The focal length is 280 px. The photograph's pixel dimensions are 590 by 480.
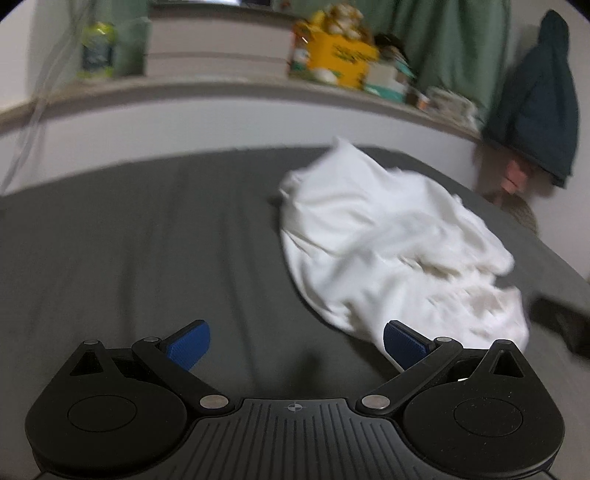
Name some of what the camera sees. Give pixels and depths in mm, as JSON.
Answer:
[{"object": "crumpled white garment", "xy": [391, 244], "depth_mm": 248}, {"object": "dark grey bed sheet", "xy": [148, 240], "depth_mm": 265}]

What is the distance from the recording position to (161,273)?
0.765 ft

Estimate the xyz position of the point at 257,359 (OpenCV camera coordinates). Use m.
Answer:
(-0.025, 0.075, 0.189)

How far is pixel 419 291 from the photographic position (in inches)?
9.21

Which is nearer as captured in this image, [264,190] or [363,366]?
[363,366]

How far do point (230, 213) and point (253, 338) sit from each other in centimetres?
17.8

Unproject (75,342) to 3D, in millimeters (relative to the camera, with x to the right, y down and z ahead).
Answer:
(-167, 67, 157)

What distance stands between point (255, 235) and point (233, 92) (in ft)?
1.125

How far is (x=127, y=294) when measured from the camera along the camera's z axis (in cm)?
20.7

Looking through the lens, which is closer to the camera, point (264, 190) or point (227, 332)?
point (227, 332)

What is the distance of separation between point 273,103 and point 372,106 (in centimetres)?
32.2

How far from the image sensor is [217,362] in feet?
0.590

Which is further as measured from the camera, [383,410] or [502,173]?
[502,173]

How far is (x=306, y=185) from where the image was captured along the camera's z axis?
1.009 feet

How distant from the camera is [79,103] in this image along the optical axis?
12.02 inches

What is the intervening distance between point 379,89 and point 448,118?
429 mm

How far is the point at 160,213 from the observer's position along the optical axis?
30.7cm

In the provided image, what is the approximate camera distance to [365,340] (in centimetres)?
21.8
